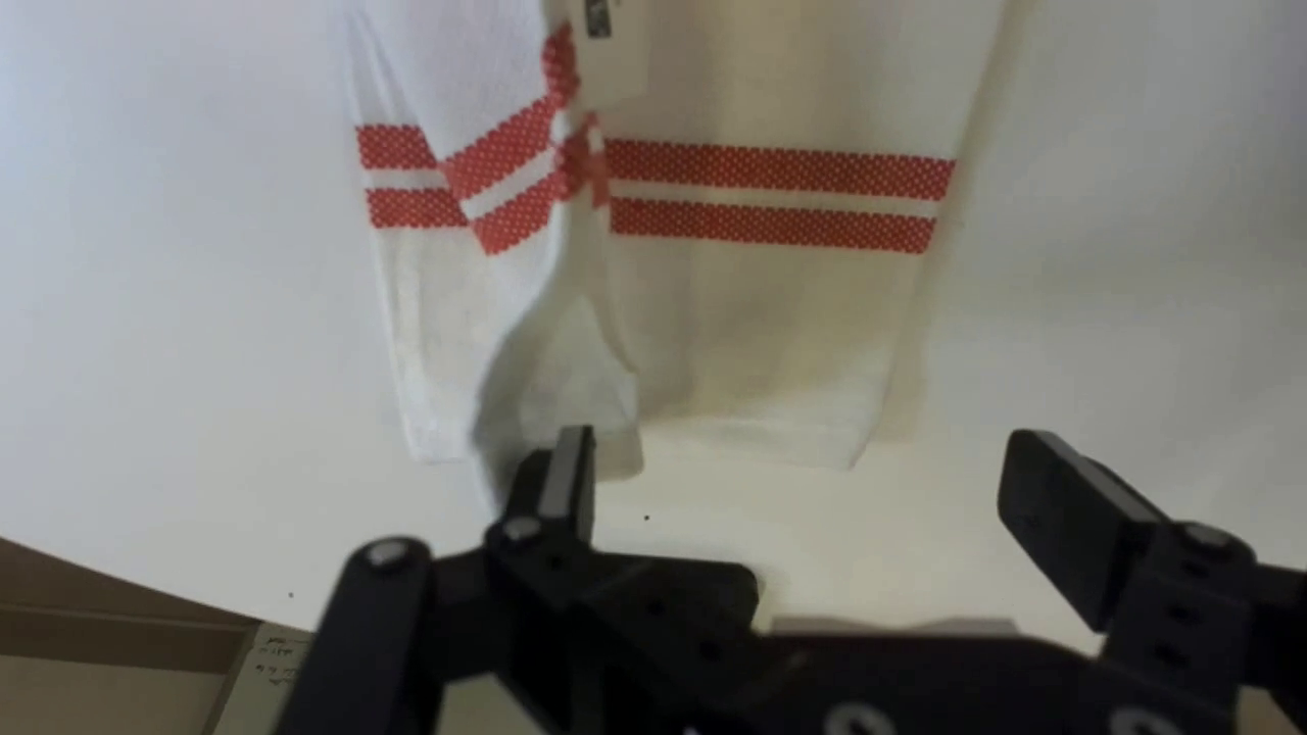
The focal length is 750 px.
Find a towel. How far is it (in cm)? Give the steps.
Position in the image: (757, 326)
Edge pixels: (377, 251), (928, 251)
Size in pixels = 928 − 377 = 551 px
Actual size ≈ 14.1 cm
Depth = focal length × actual size / size in pixels = 750 × 14.1 / 551 = 19.2 cm
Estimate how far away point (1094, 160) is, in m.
0.184
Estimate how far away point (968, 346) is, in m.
0.216
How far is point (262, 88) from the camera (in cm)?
17.0
